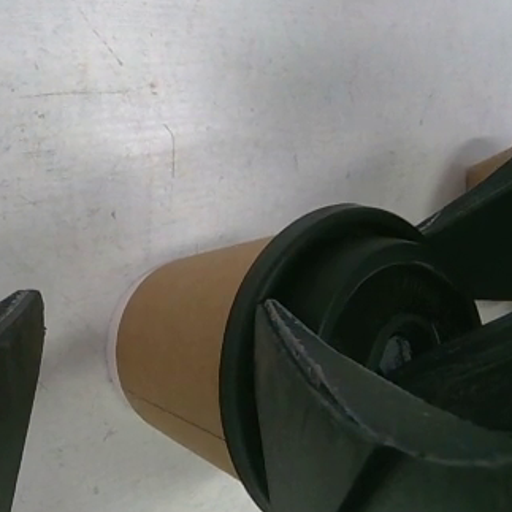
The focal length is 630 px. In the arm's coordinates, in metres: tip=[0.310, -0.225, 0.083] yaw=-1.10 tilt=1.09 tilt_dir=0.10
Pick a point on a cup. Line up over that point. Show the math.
Cup: pixel (186, 343)
Going straight down, the gripper lands at: (29, 304)
Gap right in the image ≈ 0.020 m
Gap up in the image ≈ -0.010 m
Image right, in the arm's axes = (cos(yaw), sin(yaw)) = (cos(-1.10), sin(-1.10)) = (0.454, -0.891)
Image up, in the arm's axes = (-sin(yaw), cos(yaw)) = (0.891, 0.454)
Move = gap right × image right + gap up × image up = 0.020 × (0.454, -0.891) + (-0.010) × (0.891, 0.454) = (0.000, -0.022) m
Target = tip + move = (0.310, -0.225) + (0.000, -0.022) = (0.310, -0.247) m
Distance to move = √(0.000² + (-0.022)²) = 0.022 m
Already lined up (within 0.02 m)? 0.022 ≥ 0.02, so no
